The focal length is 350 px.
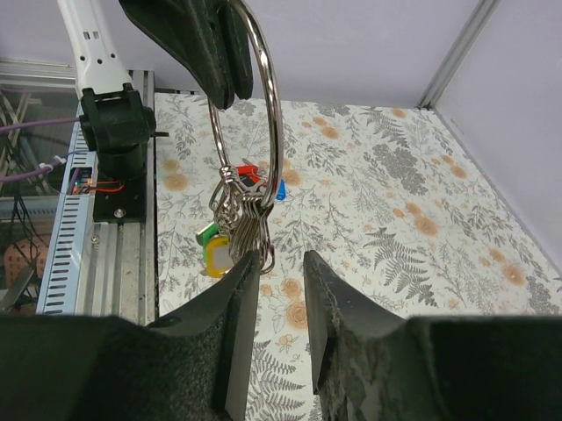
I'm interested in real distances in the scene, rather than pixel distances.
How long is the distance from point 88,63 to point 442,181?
0.666 metres

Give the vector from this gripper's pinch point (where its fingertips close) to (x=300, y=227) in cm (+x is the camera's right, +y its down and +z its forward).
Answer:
(2.8, 0.3, 41.4)

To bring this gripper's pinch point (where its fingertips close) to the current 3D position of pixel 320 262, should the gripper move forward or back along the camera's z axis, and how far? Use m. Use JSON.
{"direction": "back", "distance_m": 0.024}

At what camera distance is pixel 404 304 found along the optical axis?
51.5 cm

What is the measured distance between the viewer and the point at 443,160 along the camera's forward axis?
780 millimetres

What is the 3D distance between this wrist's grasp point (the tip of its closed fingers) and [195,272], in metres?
0.349

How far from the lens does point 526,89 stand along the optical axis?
0.708m

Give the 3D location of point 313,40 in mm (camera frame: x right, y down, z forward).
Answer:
(65, -389, 764)

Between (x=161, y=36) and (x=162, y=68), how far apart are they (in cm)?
66.0

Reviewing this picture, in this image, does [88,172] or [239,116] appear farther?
[239,116]

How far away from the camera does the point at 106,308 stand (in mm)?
415

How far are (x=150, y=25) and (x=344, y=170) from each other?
54.8 centimetres

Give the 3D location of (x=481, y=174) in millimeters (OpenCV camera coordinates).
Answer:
(454, -93, 783)

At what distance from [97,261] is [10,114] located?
35.4 centimetres

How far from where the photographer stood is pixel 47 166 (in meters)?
0.514

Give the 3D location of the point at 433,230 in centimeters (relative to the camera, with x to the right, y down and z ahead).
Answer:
(27.5, 2.9, 63.1)

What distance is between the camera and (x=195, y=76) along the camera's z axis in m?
0.153

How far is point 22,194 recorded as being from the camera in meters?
0.484

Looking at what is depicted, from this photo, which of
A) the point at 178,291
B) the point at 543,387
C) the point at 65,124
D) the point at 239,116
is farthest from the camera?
the point at 239,116

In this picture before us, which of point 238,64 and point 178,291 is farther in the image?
point 178,291

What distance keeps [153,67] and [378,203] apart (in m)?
0.554

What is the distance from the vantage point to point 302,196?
1.993 ft

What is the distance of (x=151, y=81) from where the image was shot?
717 millimetres

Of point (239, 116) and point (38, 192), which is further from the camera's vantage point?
point (239, 116)

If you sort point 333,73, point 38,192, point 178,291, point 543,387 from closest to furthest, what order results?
point 543,387, point 178,291, point 38,192, point 333,73

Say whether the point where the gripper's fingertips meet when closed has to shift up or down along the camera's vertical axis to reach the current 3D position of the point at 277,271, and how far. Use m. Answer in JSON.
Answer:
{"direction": "down", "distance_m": 0.065}

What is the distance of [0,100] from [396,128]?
799mm
